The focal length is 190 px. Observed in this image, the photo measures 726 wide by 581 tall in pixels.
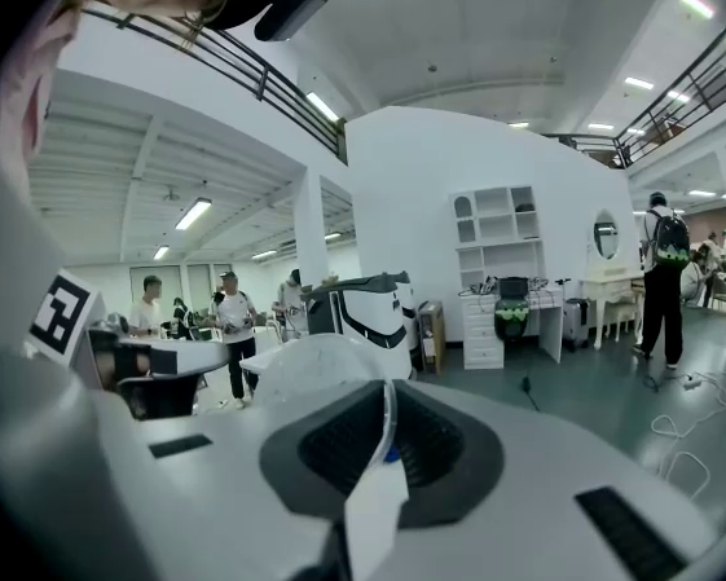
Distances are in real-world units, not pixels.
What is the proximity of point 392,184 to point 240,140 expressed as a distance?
181.6cm

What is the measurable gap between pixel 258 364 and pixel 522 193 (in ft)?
10.24

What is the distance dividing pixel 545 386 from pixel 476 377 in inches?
23.95

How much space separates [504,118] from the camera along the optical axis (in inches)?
147.07

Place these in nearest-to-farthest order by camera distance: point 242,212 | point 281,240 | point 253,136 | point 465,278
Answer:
point 253,136
point 465,278
point 242,212
point 281,240

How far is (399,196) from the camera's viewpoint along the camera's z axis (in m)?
2.33

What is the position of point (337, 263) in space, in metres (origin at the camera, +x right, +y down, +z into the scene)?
(-0.697, -0.724, 5.184)

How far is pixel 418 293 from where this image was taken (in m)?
2.36

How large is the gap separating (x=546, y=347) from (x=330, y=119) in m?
4.35

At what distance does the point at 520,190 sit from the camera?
1.56 metres

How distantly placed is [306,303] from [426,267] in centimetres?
151.2

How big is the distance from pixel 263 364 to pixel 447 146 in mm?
3092

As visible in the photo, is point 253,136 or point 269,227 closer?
point 253,136

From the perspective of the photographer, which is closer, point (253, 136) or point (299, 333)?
point (253, 136)

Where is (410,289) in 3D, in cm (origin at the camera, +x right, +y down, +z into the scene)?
(52.4, -1.3, 207.9)

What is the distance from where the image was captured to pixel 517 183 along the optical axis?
1641mm

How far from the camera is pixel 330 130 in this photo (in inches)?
99.64

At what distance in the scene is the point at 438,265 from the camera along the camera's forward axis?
2.21 m

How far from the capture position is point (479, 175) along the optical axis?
6.014ft

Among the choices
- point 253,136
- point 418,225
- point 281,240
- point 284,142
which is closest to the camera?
point 253,136

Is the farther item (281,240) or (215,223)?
(281,240)

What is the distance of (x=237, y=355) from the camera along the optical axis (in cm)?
194.8

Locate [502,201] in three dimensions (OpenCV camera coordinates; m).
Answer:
(1.517, -0.988, 1.687)
